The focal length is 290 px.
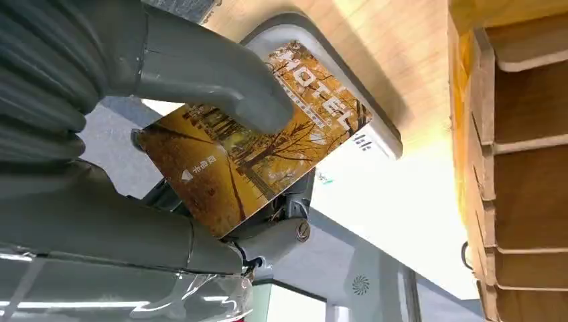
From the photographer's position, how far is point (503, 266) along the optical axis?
5.93 inches

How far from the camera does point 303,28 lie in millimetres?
145
